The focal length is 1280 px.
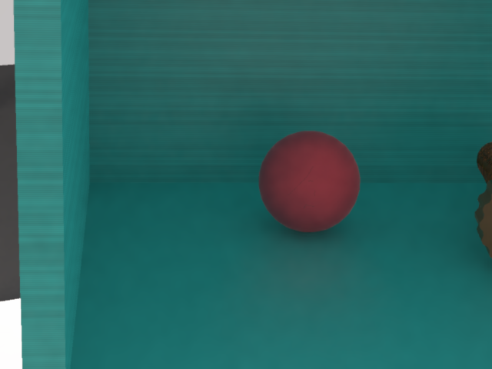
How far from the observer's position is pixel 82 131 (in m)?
0.475

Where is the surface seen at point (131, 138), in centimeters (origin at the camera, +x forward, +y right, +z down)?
(56.0, -5.0, -2.0)

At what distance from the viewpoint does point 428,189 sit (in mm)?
568

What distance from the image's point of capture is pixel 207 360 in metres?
0.383

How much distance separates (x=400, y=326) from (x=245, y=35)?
7.26 inches

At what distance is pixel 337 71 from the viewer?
56.0 centimetres

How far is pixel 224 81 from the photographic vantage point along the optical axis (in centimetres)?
55.6

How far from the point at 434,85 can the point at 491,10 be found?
1.61 inches

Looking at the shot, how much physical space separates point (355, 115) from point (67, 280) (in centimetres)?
23.9

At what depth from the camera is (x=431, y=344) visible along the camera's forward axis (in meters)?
0.398

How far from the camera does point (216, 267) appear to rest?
0.462m

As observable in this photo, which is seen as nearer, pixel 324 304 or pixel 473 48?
pixel 324 304

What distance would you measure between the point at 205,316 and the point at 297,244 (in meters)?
0.082

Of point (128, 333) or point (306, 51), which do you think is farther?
point (306, 51)

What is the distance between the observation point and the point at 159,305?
16.70 inches

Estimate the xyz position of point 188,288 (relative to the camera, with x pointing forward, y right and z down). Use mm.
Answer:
(440, -20, 36)

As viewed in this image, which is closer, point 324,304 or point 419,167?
point 324,304

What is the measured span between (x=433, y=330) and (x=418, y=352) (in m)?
0.020

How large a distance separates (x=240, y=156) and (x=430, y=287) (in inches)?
5.72

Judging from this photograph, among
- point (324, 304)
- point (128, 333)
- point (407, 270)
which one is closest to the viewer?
point (128, 333)

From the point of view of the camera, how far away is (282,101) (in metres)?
0.561

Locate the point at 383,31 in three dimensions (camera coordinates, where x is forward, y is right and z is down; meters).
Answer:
(0.557, 0.060, -0.067)

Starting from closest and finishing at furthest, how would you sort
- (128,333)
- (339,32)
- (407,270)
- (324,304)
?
(128,333) → (324,304) → (407,270) → (339,32)
